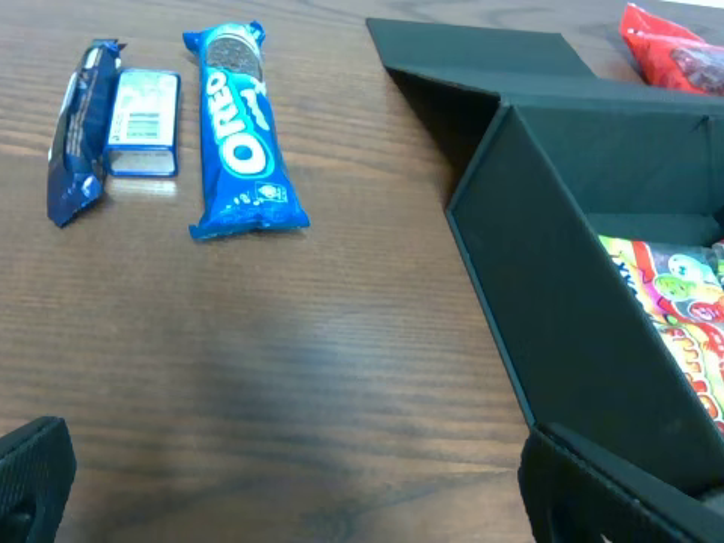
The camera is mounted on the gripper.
Input: Poking the barcode at pixel (144, 121) so it moves toward the image's vertical centre line: right or left side?
Output: left
Input: Would a small rightward step of the gripper, as seen by the wrist camera, shrink its side-to-side gap to the barcode at pixel (144, 121)?
Output: no
